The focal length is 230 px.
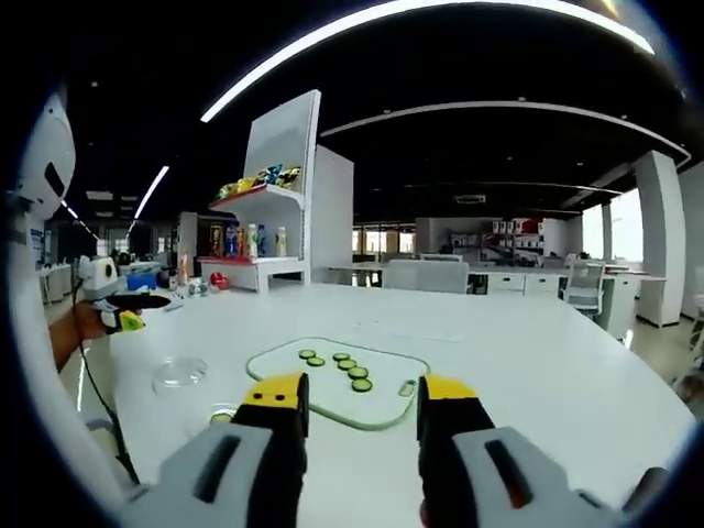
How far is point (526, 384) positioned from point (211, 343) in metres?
0.61

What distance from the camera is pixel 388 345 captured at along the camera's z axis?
1.543 ft

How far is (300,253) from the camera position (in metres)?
1.31

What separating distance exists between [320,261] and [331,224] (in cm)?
59.1

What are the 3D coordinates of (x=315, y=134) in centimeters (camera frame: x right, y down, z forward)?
(-33.6, -84.9, 132.2)

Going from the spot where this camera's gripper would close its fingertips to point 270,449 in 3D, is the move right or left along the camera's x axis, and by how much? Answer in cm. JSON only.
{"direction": "left", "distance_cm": 3.7}

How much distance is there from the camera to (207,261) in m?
1.22

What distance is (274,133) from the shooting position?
142.3 cm

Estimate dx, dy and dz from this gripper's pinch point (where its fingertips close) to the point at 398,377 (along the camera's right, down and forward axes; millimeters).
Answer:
(39, 122, 204)

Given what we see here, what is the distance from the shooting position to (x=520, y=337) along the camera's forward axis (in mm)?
450

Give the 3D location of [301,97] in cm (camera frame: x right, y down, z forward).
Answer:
(-46.4, -120.1, 130.2)

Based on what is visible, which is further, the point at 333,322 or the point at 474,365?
the point at 333,322

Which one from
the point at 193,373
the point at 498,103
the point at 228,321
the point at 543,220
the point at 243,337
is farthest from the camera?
the point at 543,220

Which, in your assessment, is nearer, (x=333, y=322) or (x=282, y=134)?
(x=333, y=322)

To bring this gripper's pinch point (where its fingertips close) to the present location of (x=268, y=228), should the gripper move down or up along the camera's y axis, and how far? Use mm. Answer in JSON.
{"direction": "up", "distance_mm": 288}

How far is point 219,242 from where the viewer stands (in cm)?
132.4

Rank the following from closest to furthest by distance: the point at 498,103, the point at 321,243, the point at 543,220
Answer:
the point at 498,103 < the point at 321,243 < the point at 543,220

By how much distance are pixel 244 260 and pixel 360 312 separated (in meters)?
0.66

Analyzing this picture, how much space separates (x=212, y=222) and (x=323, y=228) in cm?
510.0

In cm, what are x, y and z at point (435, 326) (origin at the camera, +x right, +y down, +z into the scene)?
(18.6, 16.7, 59.5)

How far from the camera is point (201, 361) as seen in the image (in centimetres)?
32.8

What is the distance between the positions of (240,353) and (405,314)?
0.50m

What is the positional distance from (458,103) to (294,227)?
236.6 centimetres

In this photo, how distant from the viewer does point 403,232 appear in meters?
5.64

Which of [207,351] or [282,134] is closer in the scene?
[207,351]

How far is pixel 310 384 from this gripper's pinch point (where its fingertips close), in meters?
0.24

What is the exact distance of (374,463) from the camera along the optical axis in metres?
0.16
